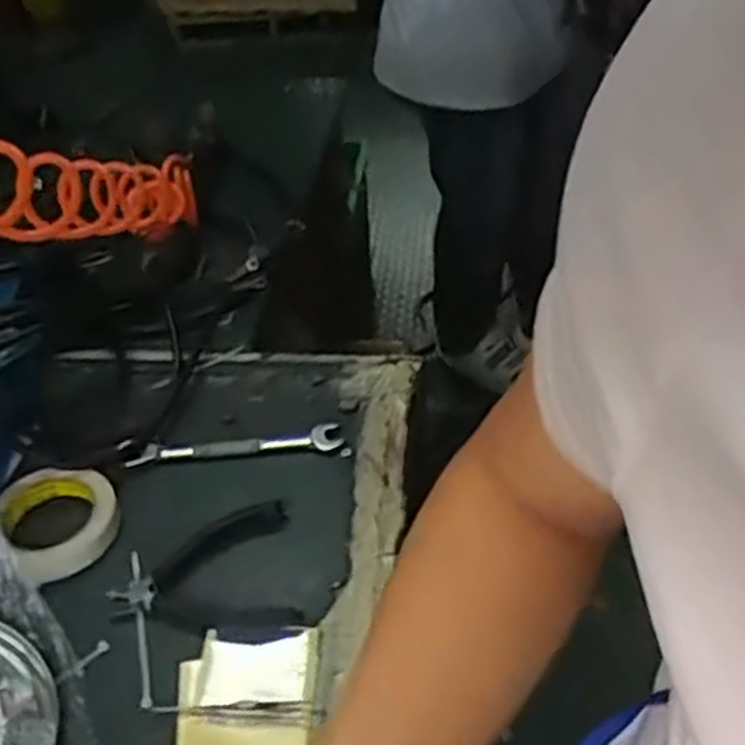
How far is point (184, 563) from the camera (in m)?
0.71
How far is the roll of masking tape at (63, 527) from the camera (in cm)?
75.9
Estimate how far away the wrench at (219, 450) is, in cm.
83.4
